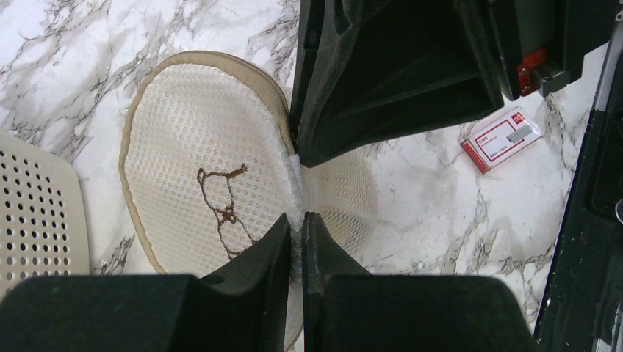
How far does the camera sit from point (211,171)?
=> 0.169 m.
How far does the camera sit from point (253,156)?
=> 0.153 m.
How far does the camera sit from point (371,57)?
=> 0.096 m.
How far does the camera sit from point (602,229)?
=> 0.300 m.
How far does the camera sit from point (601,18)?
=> 0.071 m.
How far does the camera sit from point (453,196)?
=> 0.312 m.
